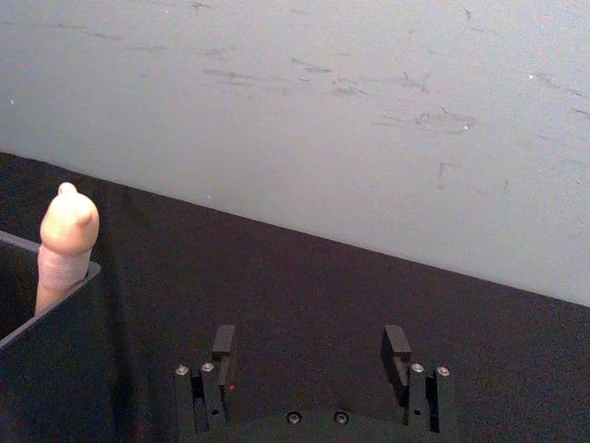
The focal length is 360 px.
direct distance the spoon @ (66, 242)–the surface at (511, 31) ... 351 millimeters.
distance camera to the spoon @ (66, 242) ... 121 millimeters.
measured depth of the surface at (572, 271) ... 373 millimeters.
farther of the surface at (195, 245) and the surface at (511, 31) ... The surface at (195, 245).
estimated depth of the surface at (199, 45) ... 371 millimeters.
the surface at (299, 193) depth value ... 415 millimeters.
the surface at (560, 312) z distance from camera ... 349 millimeters.
